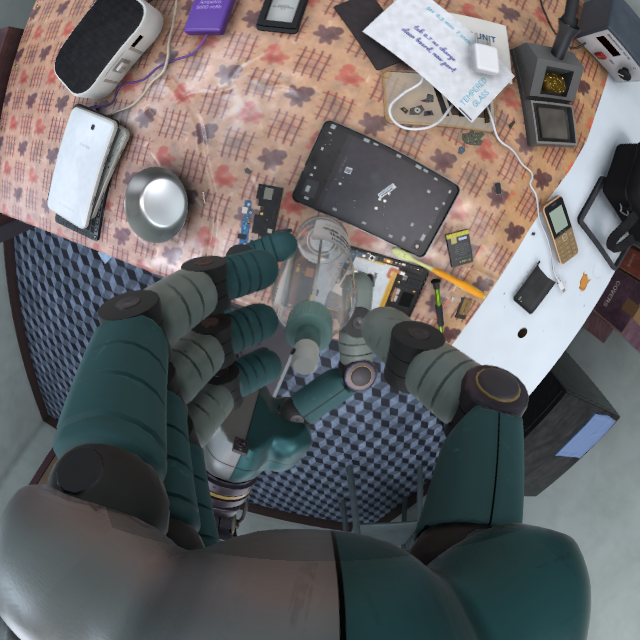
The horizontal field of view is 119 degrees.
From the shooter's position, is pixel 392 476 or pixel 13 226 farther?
pixel 392 476

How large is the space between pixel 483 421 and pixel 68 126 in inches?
24.01

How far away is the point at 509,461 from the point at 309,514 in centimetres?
280.6

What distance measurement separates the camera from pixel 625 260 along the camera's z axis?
54.1cm

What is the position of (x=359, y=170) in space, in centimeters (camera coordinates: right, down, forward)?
(5.4, -20.3, 38.2)

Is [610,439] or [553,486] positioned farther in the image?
[553,486]

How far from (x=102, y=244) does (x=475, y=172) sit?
0.620 metres

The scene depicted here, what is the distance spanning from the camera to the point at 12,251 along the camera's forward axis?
1.183m

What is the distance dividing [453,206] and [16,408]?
2.921 metres

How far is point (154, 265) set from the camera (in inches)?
18.05

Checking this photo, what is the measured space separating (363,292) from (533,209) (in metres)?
0.350

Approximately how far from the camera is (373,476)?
6.515ft

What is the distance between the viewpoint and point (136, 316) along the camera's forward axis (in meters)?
0.100

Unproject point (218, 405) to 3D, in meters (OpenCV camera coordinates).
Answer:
(-0.060, 0.051, 0.171)

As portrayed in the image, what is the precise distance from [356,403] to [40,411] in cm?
268.8

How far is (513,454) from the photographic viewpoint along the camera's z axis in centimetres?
8.9

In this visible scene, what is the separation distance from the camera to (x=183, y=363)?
0.458 ft

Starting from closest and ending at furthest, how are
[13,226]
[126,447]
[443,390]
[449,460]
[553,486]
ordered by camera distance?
[126,447]
[449,460]
[443,390]
[13,226]
[553,486]

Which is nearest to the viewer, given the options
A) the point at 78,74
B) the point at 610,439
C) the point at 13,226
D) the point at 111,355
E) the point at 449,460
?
the point at 111,355

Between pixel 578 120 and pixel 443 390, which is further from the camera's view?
pixel 578 120

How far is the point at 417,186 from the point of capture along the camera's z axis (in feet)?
1.271

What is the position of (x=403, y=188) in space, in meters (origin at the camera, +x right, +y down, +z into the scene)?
(0.116, -0.183, 0.390)

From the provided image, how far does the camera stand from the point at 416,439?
5.805 feet
